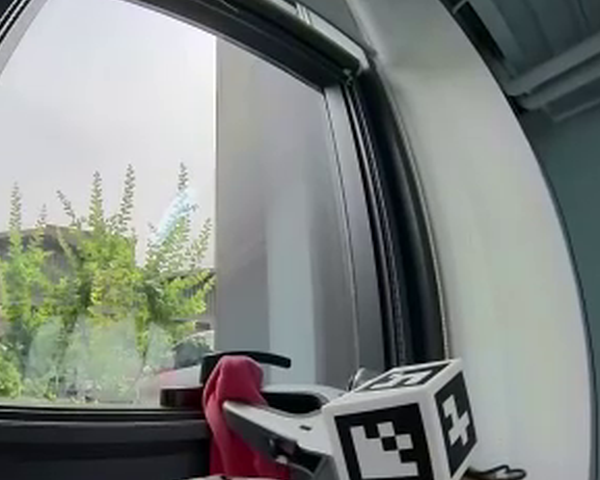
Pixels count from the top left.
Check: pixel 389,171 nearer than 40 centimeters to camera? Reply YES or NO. NO
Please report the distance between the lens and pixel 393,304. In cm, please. 54.9 centimeters
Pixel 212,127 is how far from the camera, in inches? 20.9 inches
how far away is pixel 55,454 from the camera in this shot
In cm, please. 15.8 centimeters
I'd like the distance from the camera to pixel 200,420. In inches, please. 10.1 inches
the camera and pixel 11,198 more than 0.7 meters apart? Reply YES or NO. NO
